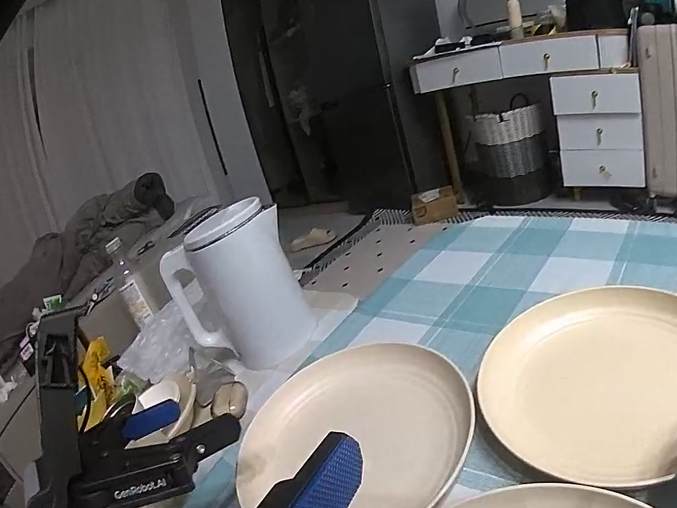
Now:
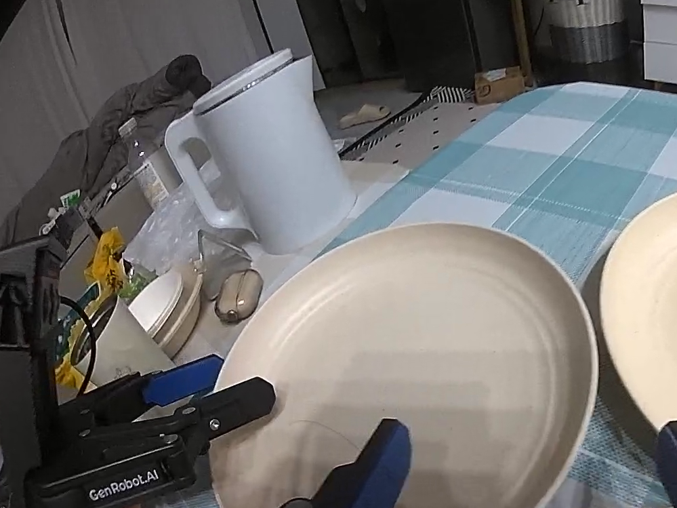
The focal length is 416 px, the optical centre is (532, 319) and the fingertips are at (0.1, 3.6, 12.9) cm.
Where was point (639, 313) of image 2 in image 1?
[508, 389]
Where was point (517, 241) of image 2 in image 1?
[431, 352]
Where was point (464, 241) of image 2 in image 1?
[399, 352]
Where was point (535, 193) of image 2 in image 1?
[447, 316]
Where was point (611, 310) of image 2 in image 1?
[487, 390]
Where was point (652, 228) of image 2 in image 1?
[518, 332]
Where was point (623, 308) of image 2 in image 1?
[496, 387]
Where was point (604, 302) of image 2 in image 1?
[480, 385]
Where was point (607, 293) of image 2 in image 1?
[483, 379]
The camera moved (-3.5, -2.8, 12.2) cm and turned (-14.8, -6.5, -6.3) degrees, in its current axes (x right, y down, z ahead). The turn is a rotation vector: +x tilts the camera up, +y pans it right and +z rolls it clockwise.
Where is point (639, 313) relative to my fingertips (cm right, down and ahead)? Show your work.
Match in image 1: (508, 389)
Lens distortion: small
Corrected for the turn = (508, 389) rotated by (14.8, 6.5, 6.3) degrees = (554, 280)
Shift in x = 554 - 639 = -85 px
Pixels from centre = 554 - 532 = 22 px
Depth = (focal length × move right - pixels from centre × move ahead) / shift = (416 × (-3.5) - 22 × 12.2) / (-85) = (-1456 - 268.4) / (-85) = -1724.4 / (-85) = 20.3 cm
Right of the camera ≈ 5.4 cm
Down from the camera ≈ -0.3 cm
Offset = (right, down, depth) - fingertips = (5.4, -0.3, 20.3) - (0.1, 3.6, 12.9) = (5.3, -3.9, 7.4) cm
Between the fingers? no
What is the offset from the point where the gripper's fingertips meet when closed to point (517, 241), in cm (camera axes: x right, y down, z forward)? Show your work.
Match in image 1: (431, 352)
Lens distortion: too large to triangulate
Estimated depth ≈ 21.1 cm
Right of the camera = (x - centre x) × depth / focal length = (517 - 532) × 21.1 / 416 = -0.8 cm
Down from the camera = (y - centre y) × depth / focal length = (241 - 319) × 21.1 / 416 = -4.0 cm
Offset = (right, down, depth) - fingertips = (-0.8, -4.0, 21.1) - (0.1, 3.6, 12.9) = (-0.9, -7.6, 8.2) cm
Between the fingers? no
